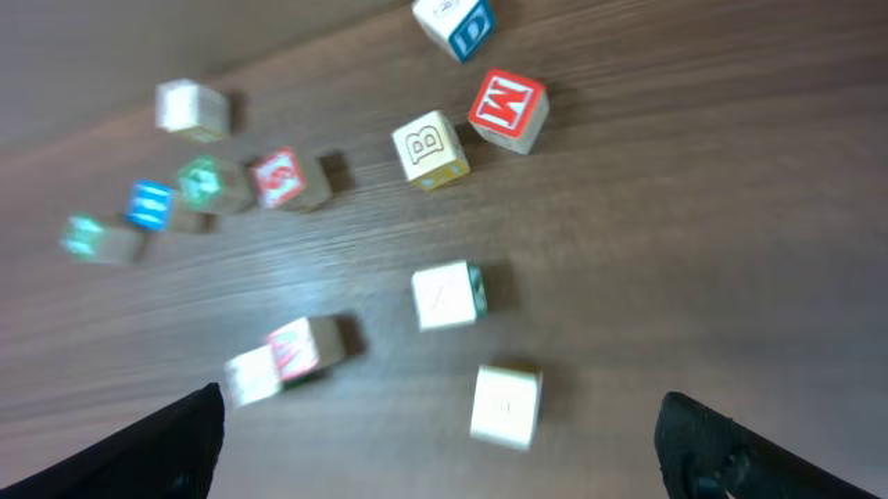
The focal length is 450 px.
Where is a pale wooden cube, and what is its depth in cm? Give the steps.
Position in the image: (426, 143)
Edges: (415, 120), (443, 183)
Size in the image = sqrt((443 - 415)^2 + (183 - 120)^2) = 69 px
True size ≈ 3.9 cm
Distance = focal length * true size / size in the image = 450 * 3.9 / 69 = 25.4 cm
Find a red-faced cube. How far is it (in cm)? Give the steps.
Position in the image: (509, 110)
Edges: (477, 95), (542, 124)
Size in the image = sqrt((542 - 477)^2 + (124 - 95)^2) = 71 px
True size ≈ 3.9 cm
Distance = focal length * true size / size in the image = 450 * 3.9 / 71 = 24.7 cm
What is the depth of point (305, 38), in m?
0.31
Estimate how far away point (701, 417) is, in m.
0.08
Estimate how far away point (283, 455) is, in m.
0.29
